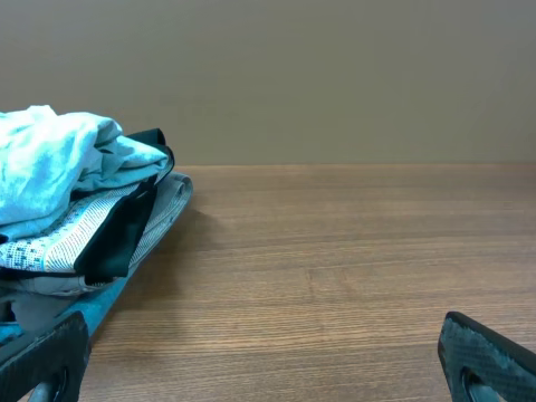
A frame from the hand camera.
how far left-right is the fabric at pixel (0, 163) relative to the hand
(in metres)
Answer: The lateral move that lines the hand up with the fabric at pixel (0, 163) is 0.185 m left.
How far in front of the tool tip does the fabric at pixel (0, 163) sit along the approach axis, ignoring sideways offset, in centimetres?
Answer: Depth-wise, along the approach, the fabric at pixel (0, 163) lies in front of the fingers by 16.5 cm.
